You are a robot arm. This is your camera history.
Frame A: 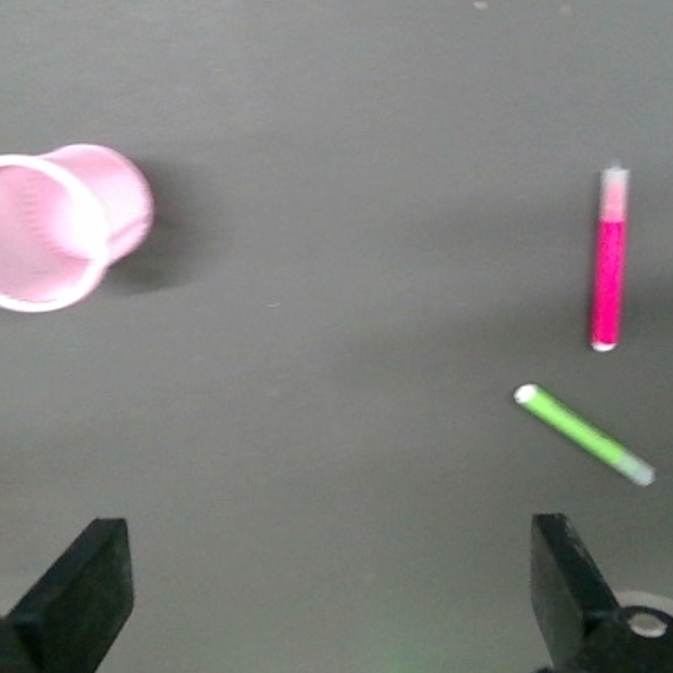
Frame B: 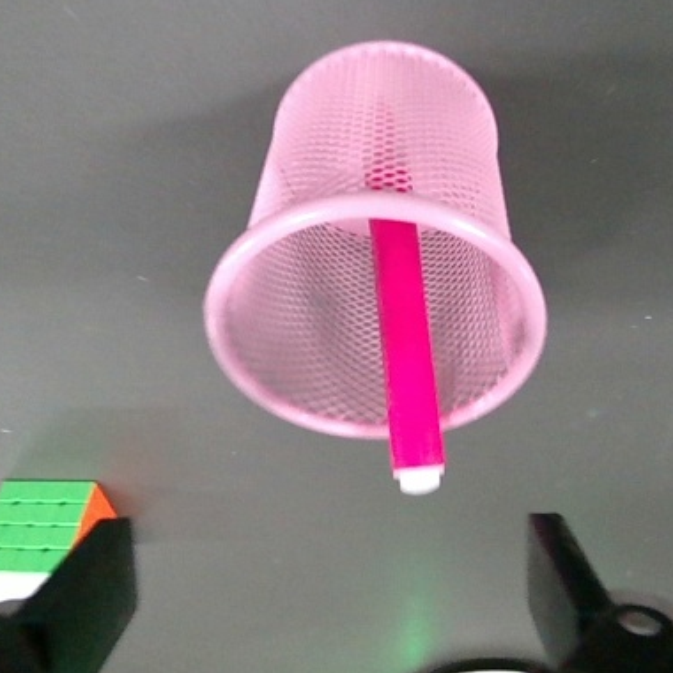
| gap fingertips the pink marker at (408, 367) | 2 inches |
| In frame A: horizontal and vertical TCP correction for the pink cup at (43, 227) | left 9 inches, then up 3 inches |
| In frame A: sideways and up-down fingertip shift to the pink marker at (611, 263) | right 7 inches, then up 2 inches |
